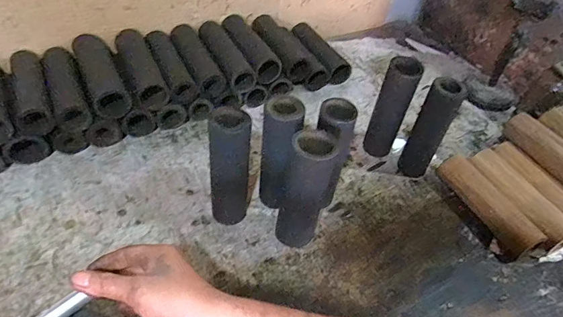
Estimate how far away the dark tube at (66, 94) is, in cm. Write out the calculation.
Edges: (50, 48), (78, 130)
Actual span ≈ 14.6 cm
Span in pixels = √((78 - 50)² + (130 - 48)²) = 87 px
Focal length ≈ 390 px
Distance from the camera = focal length · actual span / span in pixels = 390 · 14.6 / 87 = 65.4 cm
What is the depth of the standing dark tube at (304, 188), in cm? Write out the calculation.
Edges: (319, 130), (295, 247)
Actual span ≈ 16.0 cm
Span in pixels = √((319 - 295)² + (247 - 130)²) = 119 px
Distance from the camera = focal length · actual span / span in pixels = 390 · 16.0 / 119 = 52.4 cm
